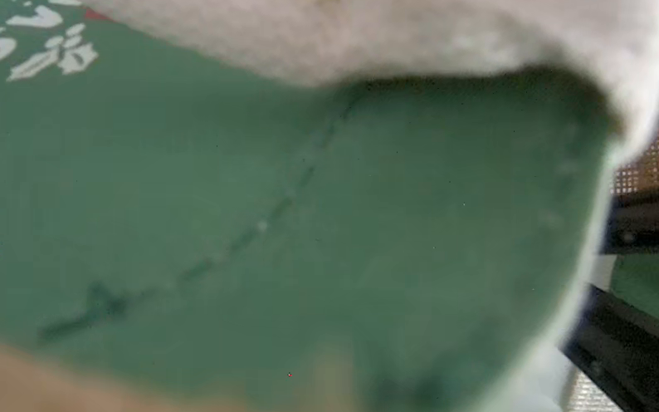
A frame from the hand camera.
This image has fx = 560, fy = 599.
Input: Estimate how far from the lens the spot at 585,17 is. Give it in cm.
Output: 5.0 cm
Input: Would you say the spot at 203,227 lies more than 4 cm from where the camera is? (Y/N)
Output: Y
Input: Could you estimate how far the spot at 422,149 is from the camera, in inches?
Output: 2.1 in
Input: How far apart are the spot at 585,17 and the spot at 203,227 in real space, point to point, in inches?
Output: 1.5 in
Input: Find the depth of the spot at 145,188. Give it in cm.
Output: 6.1 cm
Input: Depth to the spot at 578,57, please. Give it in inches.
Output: 1.9 in
